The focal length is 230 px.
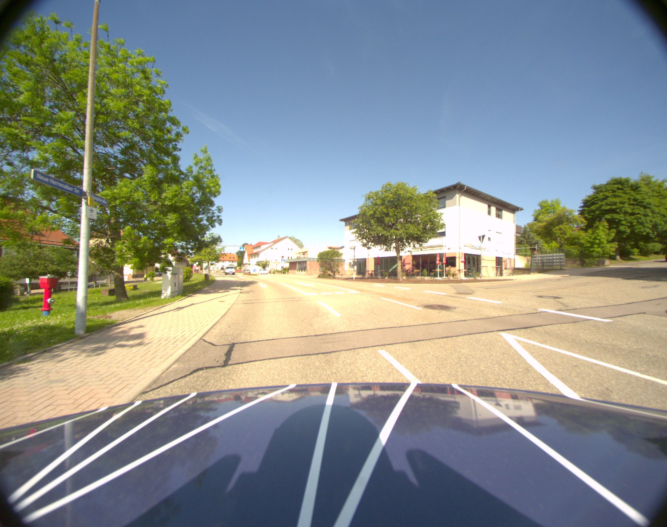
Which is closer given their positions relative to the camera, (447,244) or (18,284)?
(18,284)

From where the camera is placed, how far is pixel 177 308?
8819 millimetres

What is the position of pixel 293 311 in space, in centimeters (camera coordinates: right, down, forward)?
(-150, 165, 847)

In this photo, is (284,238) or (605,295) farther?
(284,238)

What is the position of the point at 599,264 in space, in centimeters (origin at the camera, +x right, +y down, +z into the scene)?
(2987, -21, 2638)

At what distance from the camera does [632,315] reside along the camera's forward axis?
24.7ft

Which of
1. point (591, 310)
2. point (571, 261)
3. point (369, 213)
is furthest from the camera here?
point (571, 261)

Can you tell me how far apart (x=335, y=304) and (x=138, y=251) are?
293 inches

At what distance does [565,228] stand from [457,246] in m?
20.4

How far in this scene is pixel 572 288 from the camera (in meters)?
13.5

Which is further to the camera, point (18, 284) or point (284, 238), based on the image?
point (284, 238)

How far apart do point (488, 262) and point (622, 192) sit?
22203 mm

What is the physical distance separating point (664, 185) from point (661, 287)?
1647 inches

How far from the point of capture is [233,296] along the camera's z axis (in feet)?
40.7

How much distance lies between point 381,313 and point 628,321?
22.8ft

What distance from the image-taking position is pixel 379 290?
15415 millimetres

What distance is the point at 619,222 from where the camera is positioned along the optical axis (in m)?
29.7

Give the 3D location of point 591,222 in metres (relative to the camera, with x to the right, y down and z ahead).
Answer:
(34.56, -5.83, 31.47)

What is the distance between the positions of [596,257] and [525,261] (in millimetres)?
6333

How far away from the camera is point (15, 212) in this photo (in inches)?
318

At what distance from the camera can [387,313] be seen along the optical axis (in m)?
8.21

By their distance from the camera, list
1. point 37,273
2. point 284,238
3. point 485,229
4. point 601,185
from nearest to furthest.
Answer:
point 485,229, point 601,185, point 37,273, point 284,238

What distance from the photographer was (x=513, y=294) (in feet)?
40.5
